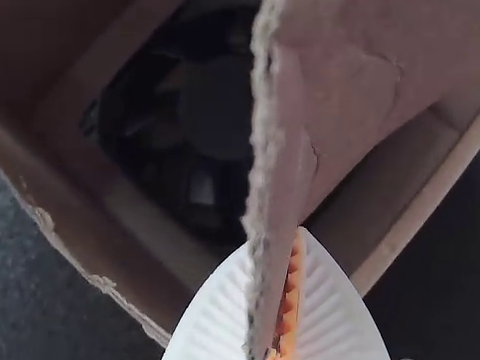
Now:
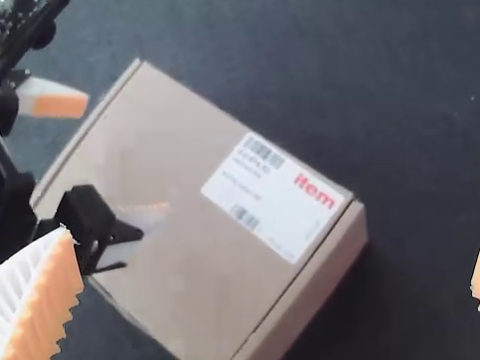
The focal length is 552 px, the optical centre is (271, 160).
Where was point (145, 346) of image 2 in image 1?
[91, 288]
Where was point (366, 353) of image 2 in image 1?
[457, 332]
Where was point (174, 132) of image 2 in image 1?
out of view
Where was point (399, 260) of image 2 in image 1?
out of view
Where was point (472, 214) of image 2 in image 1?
out of view
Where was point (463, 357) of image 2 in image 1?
out of view
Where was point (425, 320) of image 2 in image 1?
out of view
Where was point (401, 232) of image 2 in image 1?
out of view
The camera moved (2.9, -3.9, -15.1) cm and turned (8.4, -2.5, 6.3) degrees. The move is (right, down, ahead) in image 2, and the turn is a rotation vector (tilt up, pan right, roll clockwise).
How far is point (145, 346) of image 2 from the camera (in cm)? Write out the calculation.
Match in image 1: (91, 288)
Lens distortion: too large to triangulate
Depth: about 36.3 cm
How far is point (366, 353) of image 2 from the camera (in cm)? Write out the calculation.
Match in image 1: (457, 332)
Lens distortion: too large to triangulate
Depth: about 33.4 cm
